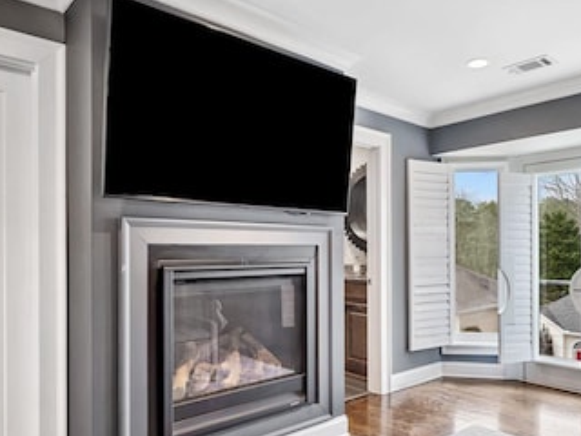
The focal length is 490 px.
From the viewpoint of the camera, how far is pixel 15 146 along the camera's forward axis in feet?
8.14

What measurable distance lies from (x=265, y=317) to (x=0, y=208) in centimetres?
144

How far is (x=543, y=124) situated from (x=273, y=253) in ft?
8.33

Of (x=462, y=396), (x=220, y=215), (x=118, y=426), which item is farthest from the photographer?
(x=462, y=396)

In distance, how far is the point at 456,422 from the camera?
10.8ft

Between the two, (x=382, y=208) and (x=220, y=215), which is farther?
(x=382, y=208)

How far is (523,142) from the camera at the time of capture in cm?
405

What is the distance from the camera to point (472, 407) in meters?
3.62

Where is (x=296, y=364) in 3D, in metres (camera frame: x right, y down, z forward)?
(0.05, 0.91, 2.96)

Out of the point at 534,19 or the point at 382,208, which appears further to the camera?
the point at 382,208

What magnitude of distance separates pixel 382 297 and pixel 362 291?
0.47 meters

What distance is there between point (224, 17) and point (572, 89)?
8.73 feet

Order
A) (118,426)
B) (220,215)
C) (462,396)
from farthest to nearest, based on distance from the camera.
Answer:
(462,396), (220,215), (118,426)

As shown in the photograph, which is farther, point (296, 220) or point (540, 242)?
point (540, 242)

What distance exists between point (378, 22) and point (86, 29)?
153 cm

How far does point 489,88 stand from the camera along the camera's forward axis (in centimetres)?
385

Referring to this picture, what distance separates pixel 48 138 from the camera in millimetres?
2492

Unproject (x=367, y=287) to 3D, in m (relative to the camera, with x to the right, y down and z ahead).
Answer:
(0.70, 0.63, 4.26)

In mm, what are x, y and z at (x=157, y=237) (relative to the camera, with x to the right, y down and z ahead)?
(-620, 100, 2370)

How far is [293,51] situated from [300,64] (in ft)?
0.81

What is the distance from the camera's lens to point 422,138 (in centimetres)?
462

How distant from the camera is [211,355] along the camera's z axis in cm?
268

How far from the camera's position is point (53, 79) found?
2.52 meters
